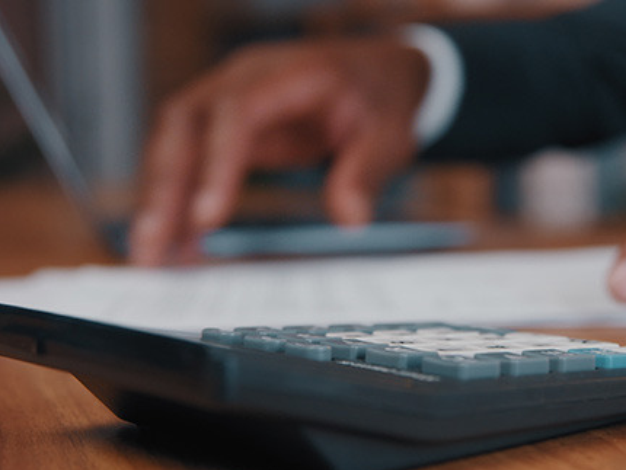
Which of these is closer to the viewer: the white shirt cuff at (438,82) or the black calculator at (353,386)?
the black calculator

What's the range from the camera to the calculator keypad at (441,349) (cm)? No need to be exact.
approx. 38 centimeters

